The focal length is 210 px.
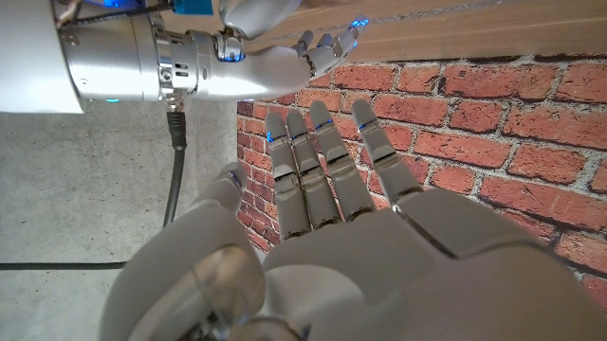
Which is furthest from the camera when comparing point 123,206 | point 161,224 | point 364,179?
point 161,224

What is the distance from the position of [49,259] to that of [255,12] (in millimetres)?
1048

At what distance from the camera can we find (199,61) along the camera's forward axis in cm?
16.4

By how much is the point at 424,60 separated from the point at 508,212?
37.0 cm

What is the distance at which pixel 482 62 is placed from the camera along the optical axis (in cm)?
44.8

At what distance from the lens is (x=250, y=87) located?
0.186 meters

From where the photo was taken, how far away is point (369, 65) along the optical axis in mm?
592

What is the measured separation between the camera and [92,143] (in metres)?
0.718

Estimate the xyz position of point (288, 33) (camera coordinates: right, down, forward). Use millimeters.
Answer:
(-20, -261, 421)

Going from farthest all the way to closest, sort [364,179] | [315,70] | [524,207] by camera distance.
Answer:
[364,179]
[524,207]
[315,70]

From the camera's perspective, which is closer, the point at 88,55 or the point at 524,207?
the point at 88,55

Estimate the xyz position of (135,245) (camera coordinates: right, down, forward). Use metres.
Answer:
(-0.700, 0.275, 0.901)

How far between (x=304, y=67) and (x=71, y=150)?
88.2 centimetres

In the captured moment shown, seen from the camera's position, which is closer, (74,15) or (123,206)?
(74,15)

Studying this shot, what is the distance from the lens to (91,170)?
73.3cm

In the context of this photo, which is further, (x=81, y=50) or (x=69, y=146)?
(x=69, y=146)

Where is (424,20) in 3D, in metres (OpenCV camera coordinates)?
(0.179, -0.204, 0.302)

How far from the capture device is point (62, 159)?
0.673m

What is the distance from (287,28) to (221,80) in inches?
11.29

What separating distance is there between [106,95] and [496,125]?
63.6 cm

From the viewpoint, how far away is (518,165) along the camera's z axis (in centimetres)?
43.9

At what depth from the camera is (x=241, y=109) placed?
0.996 metres

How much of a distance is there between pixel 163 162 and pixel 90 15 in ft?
2.897
